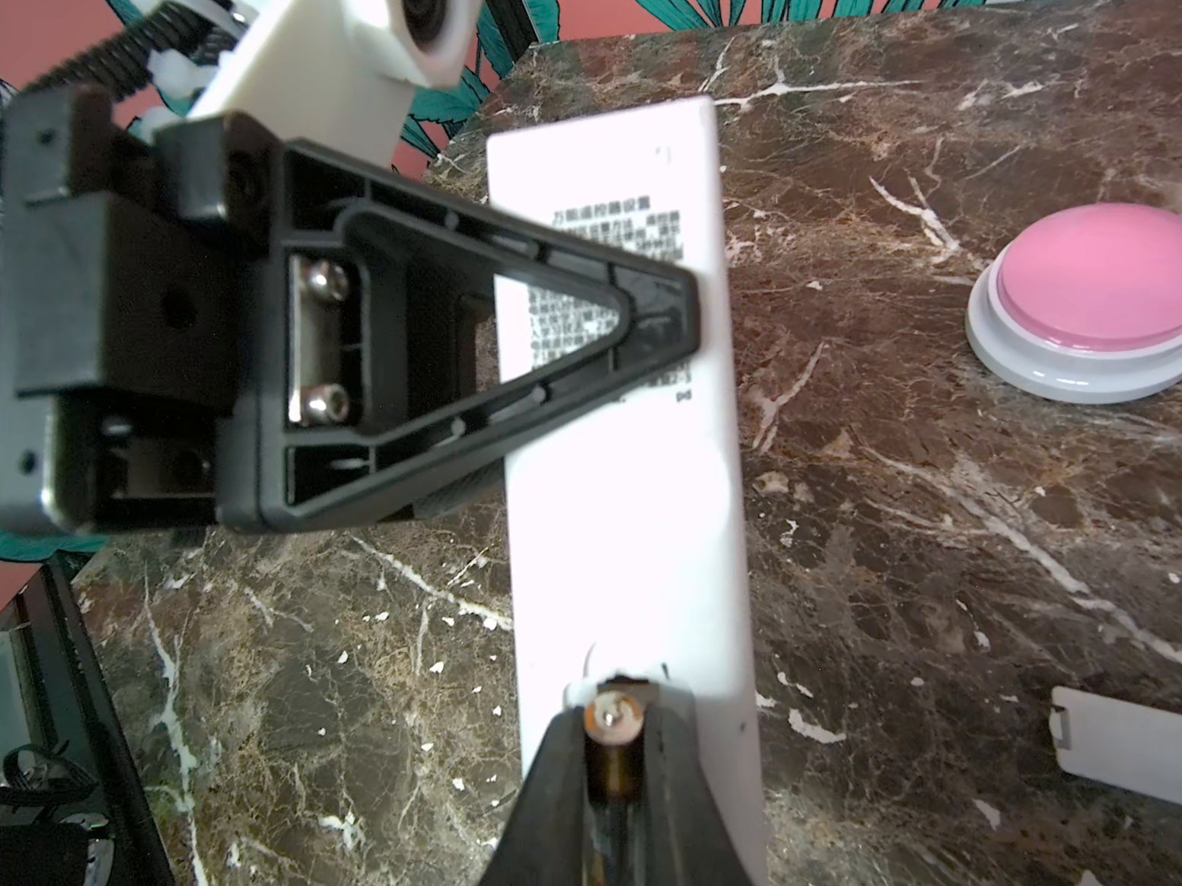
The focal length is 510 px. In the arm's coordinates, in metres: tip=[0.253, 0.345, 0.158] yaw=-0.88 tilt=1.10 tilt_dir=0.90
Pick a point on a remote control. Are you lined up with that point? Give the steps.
Remote control: pixel (627, 527)
Where the gripper would land, going straight down: (603, 739)
Offset right in the picture: about 0.010 m
Offset up in the picture: about 0.032 m
Picture right, in the arm's axes = (cos(yaw), sin(yaw)) = (cos(-0.88), sin(-0.88)) = (0.637, -0.771)
Picture up, in the arm's axes = (-sin(yaw), cos(yaw)) = (0.771, 0.637)
Move = offset right * picture right + offset up * picture up = 0.010 * (0.637, -0.771) + 0.032 * (0.771, 0.637) = (0.031, 0.013) m
New position = tip + move = (0.253, 0.345) + (0.031, 0.013) = (0.284, 0.358) m
Length of the move = sqrt(0.031^2 + 0.013^2) = 0.034 m
Lined up (within 0.02 m)? 0.034 >= 0.02, so no
